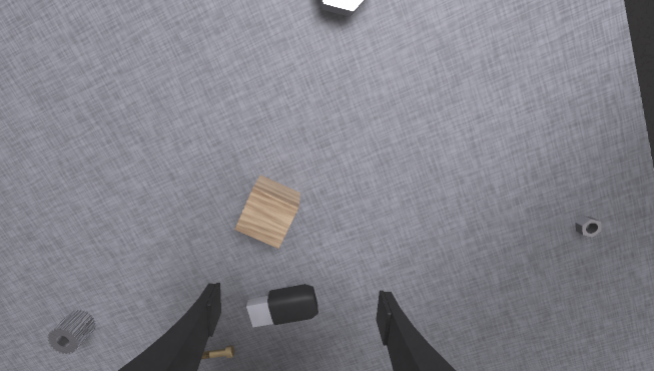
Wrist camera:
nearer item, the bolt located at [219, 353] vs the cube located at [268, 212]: the cube
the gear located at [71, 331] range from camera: 0.248 meters
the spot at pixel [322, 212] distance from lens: 0.252 meters
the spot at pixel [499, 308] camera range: 0.283 meters
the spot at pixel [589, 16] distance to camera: 0.222 meters
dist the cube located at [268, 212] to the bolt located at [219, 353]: 0.151 meters
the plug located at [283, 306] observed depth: 0.252 meters
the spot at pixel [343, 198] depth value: 0.249 meters
